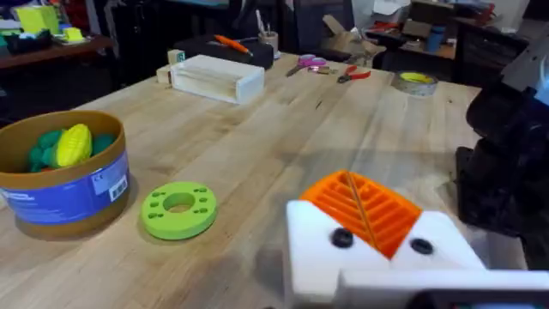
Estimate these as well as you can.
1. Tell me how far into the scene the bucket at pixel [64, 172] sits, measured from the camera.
Estimated at 30.1 cm.
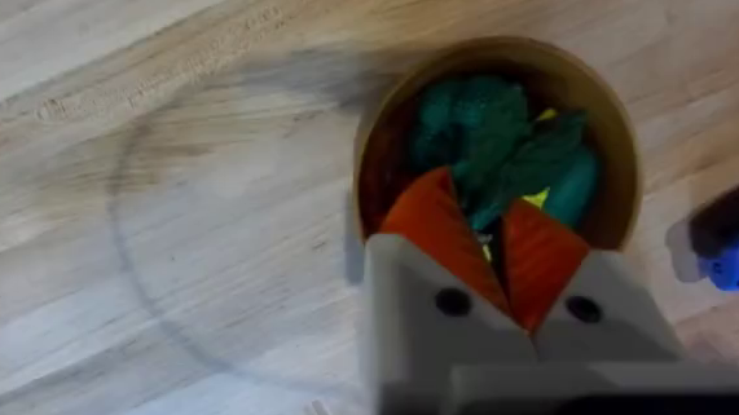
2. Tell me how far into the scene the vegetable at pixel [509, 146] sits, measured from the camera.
Estimated at 25.0 cm.
